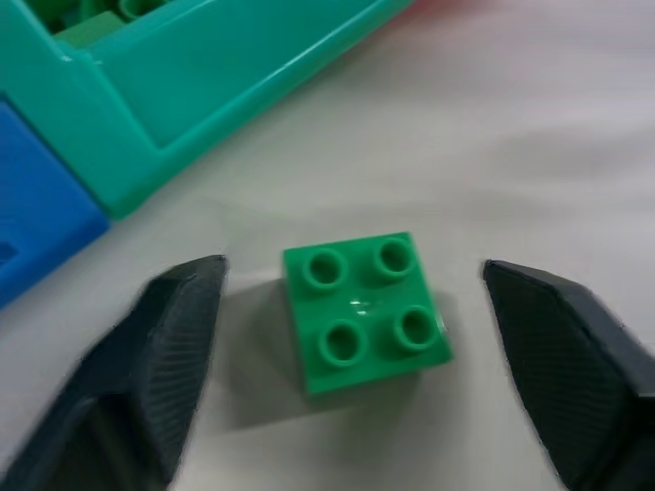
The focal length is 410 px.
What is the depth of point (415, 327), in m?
0.091
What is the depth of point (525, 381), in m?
0.081
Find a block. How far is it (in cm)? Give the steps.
Pixel: (366, 317)
Edge pixels: (351, 240), (379, 377)
Size in pixels = √((379 - 351)² + (377 - 240)²) = 140 px
True size ≈ 3.1 cm
Depth = focal length × true size / size in pixels = 410 × 3.1 / 140 = 9.1 cm
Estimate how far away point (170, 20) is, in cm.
8.6
